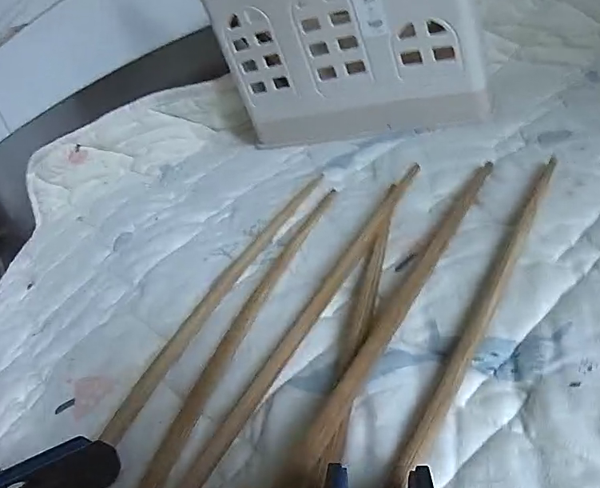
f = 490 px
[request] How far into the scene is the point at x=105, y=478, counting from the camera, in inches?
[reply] 6.5 in
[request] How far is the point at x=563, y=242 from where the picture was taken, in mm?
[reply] 189 mm
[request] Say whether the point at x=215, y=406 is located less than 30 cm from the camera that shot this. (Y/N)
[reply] Y
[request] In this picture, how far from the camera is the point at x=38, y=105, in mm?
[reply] 516 mm
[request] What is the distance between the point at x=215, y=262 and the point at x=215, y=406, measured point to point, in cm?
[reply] 10.7 cm
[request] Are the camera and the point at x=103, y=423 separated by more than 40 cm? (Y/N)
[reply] N
